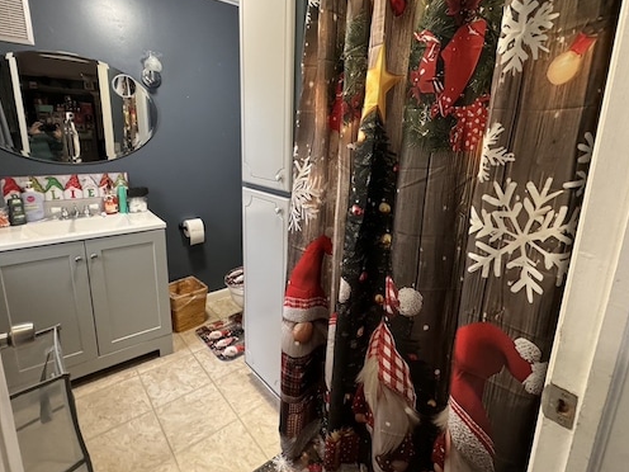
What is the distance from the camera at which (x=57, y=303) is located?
1.73m

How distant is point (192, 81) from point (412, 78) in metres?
1.99

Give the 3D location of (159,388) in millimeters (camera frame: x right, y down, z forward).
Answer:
(-887, 857, 1945)

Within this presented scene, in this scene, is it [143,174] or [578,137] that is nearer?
[578,137]

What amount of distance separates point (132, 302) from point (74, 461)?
944 millimetres

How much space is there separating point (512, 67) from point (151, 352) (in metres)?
2.37

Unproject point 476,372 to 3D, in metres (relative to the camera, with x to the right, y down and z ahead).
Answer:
(0.39, 0.32, 0.82)

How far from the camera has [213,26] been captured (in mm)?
2301

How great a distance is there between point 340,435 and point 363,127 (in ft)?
3.80

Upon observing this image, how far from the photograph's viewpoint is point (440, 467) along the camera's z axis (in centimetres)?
111

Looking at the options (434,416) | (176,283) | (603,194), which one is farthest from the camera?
(176,283)

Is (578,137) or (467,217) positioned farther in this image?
(467,217)

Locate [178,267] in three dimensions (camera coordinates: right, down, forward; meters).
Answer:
(-1.08, 0.23, 2.62)

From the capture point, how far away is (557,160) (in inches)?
26.1

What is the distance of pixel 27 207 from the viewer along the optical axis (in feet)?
6.31

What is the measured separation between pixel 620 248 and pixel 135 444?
6.42 feet

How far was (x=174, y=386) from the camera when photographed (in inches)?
77.5

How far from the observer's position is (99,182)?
2.14 m

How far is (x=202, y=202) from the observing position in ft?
8.62

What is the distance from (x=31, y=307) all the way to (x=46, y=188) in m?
0.77

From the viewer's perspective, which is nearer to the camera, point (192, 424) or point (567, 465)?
point (567, 465)

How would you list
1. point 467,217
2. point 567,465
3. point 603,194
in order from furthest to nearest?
point 467,217 → point 567,465 → point 603,194

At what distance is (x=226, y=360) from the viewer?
218 centimetres
